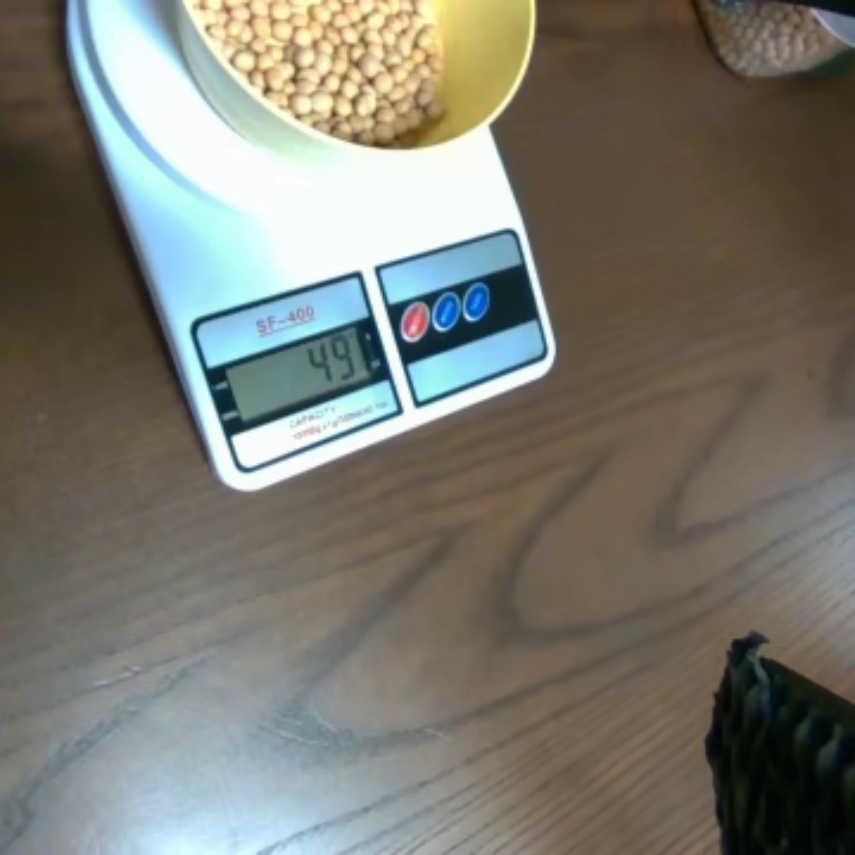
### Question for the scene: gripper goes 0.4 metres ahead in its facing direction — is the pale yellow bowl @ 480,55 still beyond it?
No

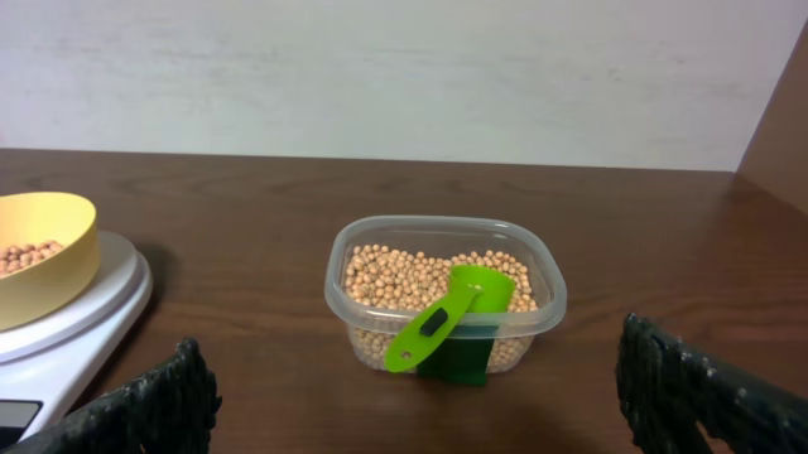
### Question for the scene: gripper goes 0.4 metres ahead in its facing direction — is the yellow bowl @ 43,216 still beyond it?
No

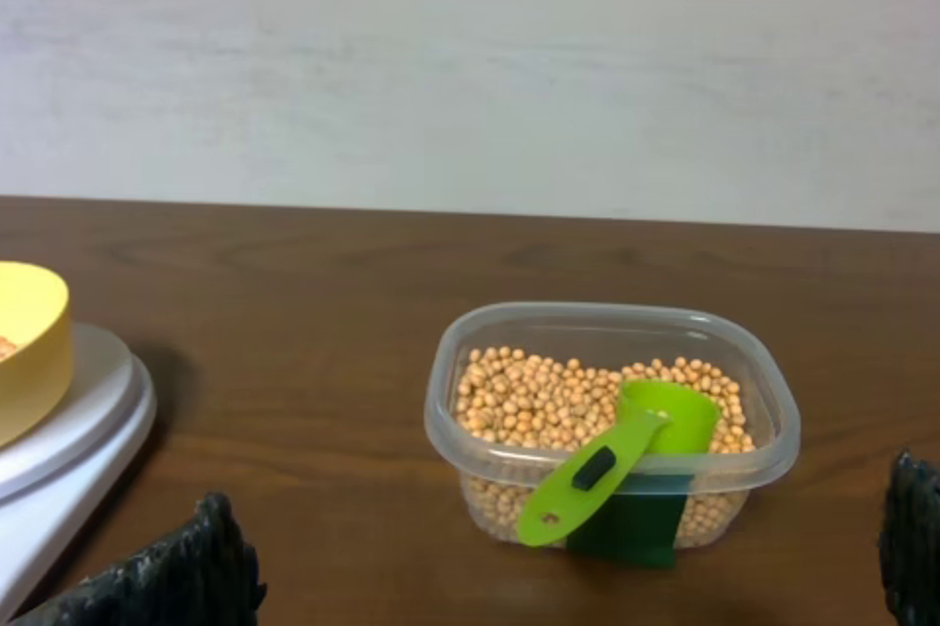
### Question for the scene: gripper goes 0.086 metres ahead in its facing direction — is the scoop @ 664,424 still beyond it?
Yes

